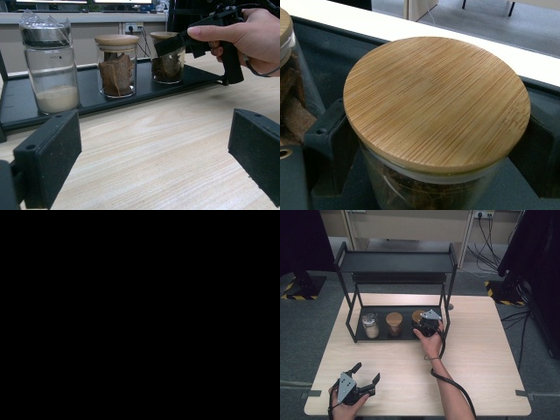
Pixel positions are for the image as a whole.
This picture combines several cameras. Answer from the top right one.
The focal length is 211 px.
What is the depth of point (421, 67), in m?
0.074
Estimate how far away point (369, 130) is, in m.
0.055
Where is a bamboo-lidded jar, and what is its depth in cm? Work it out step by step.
Location: (437, 105)
Edge pixels: (350, 123), (527, 123)
Size in the image = 527 − 350 = 177 px
Actual size ≈ 5.0 cm
Distance from the camera = focal length × actual size ÷ size in the image = 211 × 5.0 ÷ 177 = 6.0 cm
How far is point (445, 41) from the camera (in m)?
0.087
